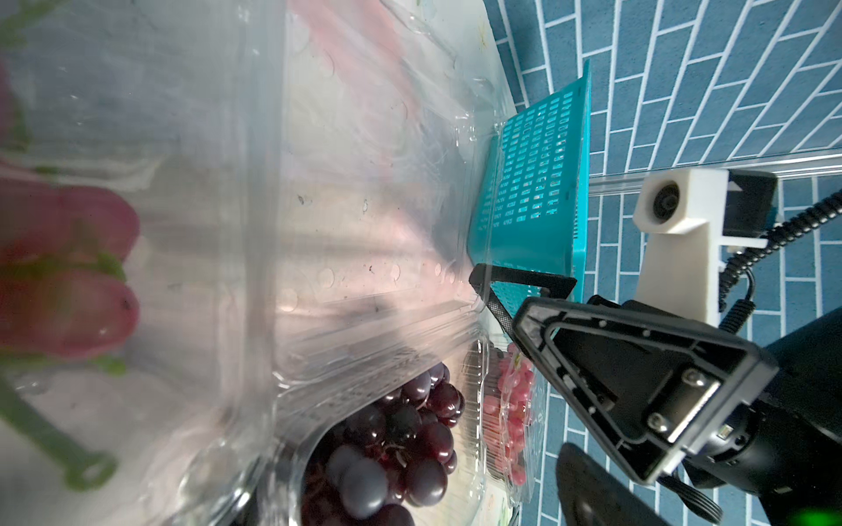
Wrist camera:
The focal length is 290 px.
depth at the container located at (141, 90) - 93 millimetres.
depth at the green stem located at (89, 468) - 87 millimetres.
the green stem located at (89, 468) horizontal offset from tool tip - Left 96 millimetres.
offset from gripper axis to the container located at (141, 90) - Left 85 millimetres, up 96 millimetres.
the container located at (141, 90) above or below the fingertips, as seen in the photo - Above.
